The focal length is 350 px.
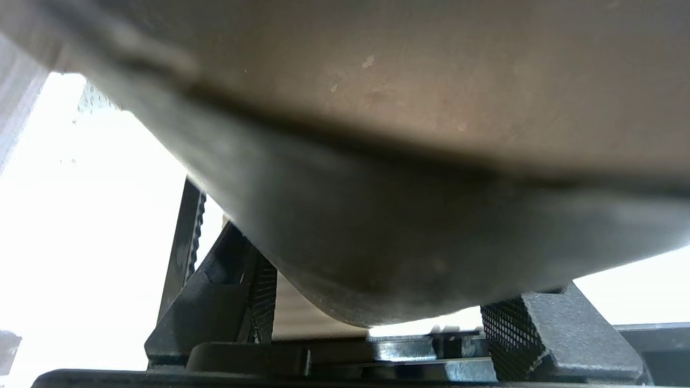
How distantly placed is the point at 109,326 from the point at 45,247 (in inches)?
2.03

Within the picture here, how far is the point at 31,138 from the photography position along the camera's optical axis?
185mm

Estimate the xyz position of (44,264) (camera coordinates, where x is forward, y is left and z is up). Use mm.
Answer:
(175, 152, -33)

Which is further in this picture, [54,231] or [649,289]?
[54,231]

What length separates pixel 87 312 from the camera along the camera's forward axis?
185mm

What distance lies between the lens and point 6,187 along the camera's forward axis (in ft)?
0.550

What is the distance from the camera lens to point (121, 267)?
0.197 metres

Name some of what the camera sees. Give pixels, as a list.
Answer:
- cup (378, 189)

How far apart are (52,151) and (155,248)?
0.074 metres

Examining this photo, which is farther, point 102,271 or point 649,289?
point 102,271

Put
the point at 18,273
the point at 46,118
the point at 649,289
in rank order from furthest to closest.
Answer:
the point at 46,118 > the point at 18,273 > the point at 649,289

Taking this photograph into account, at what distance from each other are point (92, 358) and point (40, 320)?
0.031m

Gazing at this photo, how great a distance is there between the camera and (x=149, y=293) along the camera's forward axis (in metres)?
0.190

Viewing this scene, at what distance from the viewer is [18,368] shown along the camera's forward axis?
17.2 cm

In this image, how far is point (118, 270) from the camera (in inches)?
7.73

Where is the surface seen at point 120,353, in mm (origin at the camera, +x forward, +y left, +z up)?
(176, 114, -78)

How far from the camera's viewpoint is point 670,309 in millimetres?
122
